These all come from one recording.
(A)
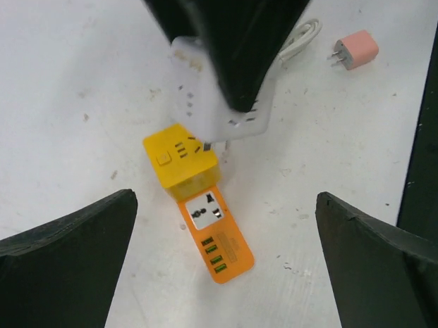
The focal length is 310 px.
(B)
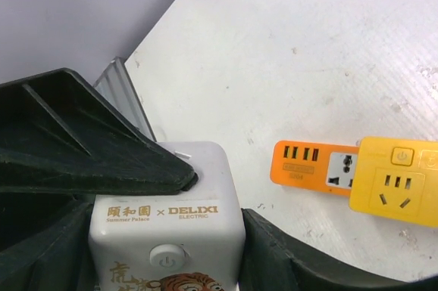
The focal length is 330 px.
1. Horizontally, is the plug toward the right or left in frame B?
right
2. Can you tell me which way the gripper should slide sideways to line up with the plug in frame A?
right
